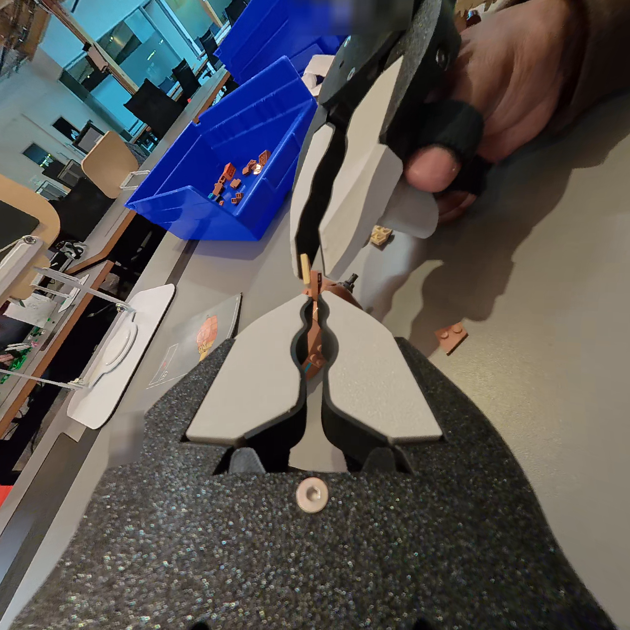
Q1. In terms of distance from the camera, does the loose brown plate at (451, 335) exceed the point at (465, 80)?
(a) No
(b) Yes
A1. b

Q2. So is the blue bin at (218, 191) further from the camera than 400mm, would you say?
(a) Yes
(b) No
A2. a

Q3. Camera distance of the point at (238, 79)?
(a) 617mm
(b) 286mm
A3. a

